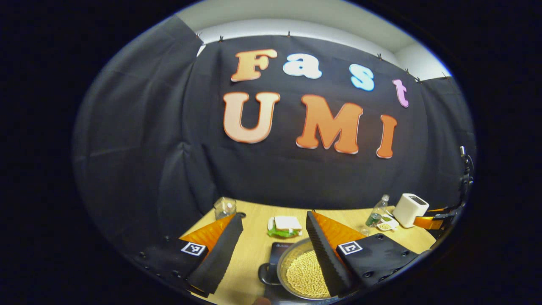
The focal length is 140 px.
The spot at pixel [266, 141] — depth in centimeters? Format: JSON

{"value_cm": 72.3}

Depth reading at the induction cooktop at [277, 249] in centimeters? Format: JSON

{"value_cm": 33.3}

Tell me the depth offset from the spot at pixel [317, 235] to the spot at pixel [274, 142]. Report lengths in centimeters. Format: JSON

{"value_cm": 62.4}

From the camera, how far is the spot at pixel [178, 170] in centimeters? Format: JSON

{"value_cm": 67.0}

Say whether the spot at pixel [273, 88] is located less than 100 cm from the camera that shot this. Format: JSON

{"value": true}

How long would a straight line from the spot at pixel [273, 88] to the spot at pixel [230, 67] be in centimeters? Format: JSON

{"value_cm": 40.9}

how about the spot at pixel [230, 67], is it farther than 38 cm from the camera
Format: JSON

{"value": true}

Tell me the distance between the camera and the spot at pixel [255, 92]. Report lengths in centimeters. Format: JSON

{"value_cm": 72.1}

